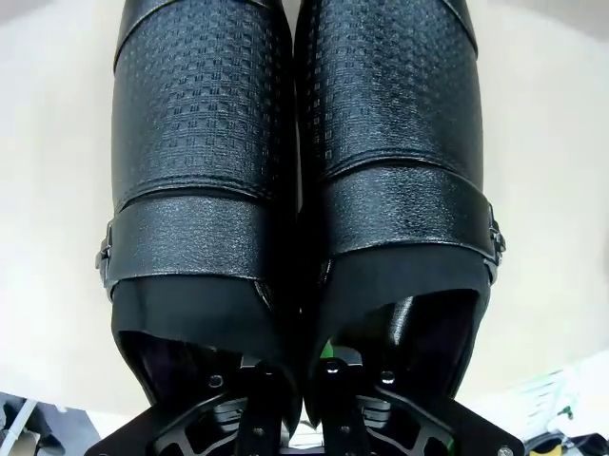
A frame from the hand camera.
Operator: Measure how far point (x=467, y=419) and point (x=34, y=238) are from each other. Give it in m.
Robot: Going straight from point (x=467, y=419) to point (x=34, y=238) covers 0.268 meters.
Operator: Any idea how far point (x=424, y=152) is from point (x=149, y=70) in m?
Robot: distance from point (x=424, y=152) to point (x=149, y=70) is roughly 0.096 meters
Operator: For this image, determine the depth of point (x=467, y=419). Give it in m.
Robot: Point (x=467, y=419) appears at a camera distance of 0.084 meters.
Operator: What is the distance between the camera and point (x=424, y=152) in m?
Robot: The z-distance from the camera to point (x=424, y=152) is 0.103 meters.
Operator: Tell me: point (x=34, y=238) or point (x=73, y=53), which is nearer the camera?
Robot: Between point (x=73, y=53) and point (x=34, y=238), the nearer to the camera turns out to be point (x=73, y=53).
